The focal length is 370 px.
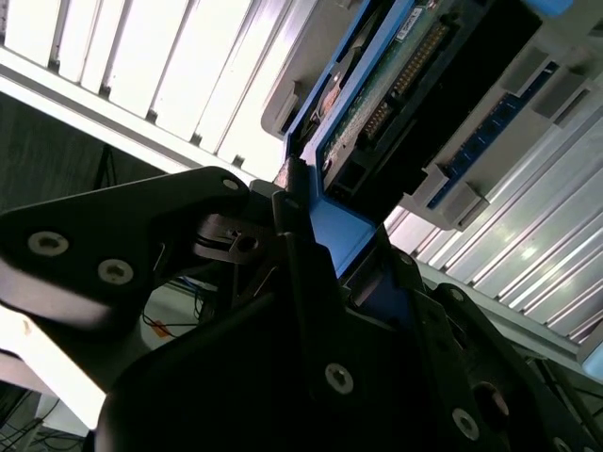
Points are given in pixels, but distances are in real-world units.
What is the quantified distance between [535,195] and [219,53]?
0.993 feet

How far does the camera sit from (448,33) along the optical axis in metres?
0.101

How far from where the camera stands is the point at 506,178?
0.331 meters

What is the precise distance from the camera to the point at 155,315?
1359 millimetres

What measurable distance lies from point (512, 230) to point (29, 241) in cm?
39.0

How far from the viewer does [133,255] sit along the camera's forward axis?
7.3cm

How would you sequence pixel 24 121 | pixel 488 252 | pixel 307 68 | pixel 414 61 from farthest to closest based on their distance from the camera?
pixel 24 121 > pixel 488 252 > pixel 307 68 > pixel 414 61

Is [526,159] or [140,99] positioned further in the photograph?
[526,159]

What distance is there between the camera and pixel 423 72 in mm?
106

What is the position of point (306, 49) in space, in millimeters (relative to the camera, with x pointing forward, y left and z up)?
(272, -5, 128)

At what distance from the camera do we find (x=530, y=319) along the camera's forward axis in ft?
1.400

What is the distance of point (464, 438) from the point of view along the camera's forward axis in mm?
65

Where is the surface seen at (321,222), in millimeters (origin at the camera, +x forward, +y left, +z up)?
(127, -7, 0)

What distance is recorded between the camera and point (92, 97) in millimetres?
298

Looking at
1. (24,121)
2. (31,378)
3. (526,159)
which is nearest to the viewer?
(31,378)

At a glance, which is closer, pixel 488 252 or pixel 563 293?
pixel 488 252

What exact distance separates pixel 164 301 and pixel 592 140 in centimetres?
128.9

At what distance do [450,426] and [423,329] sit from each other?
0.024 metres

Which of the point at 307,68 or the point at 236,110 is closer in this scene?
the point at 307,68

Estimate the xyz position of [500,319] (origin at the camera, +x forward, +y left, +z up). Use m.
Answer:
(0.431, -0.233, -0.111)

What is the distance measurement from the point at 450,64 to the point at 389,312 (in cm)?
7.1

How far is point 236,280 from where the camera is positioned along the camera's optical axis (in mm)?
105

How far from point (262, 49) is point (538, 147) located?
0.802 feet
